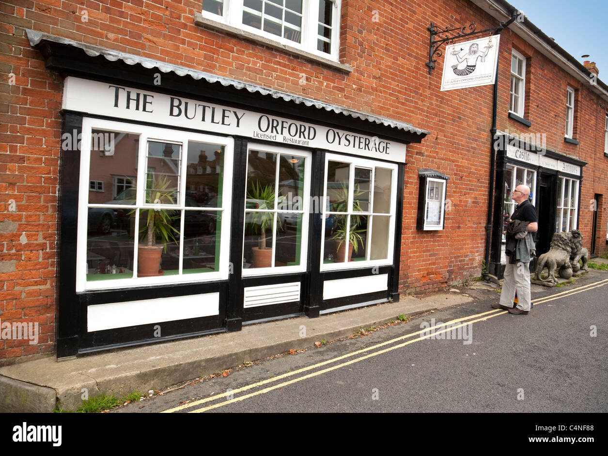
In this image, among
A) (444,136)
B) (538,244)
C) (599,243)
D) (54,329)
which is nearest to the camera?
(54,329)

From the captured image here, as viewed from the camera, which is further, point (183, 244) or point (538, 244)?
point (538, 244)

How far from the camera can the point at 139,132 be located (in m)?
4.62

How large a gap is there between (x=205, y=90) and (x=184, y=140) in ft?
2.09

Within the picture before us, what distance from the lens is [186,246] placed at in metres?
5.19

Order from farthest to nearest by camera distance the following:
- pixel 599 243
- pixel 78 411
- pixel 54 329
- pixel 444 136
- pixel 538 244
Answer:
1. pixel 599 243
2. pixel 538 244
3. pixel 444 136
4. pixel 54 329
5. pixel 78 411

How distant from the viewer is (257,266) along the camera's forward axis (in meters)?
5.98

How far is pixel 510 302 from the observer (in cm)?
772

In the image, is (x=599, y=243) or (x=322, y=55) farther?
(x=599, y=243)

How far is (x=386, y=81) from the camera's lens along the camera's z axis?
751 centimetres

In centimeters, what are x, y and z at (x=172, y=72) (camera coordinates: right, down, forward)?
(-145, -171, 454)

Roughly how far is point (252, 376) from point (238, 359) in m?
0.32

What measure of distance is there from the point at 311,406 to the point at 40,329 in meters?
2.80

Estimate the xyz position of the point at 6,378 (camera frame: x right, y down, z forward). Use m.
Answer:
(-2.65, 1.34, 3.66)

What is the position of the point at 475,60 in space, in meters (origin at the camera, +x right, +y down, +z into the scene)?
(3.06, -2.99, 7.35)

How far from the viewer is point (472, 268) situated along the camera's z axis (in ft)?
32.8

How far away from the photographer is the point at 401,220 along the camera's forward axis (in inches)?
308

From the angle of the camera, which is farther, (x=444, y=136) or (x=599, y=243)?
(x=599, y=243)

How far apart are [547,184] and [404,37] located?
833 centimetres

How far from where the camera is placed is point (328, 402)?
3.84 m

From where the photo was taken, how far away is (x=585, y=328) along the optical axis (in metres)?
6.61

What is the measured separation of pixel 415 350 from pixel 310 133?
134 inches

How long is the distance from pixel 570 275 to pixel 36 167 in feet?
41.0
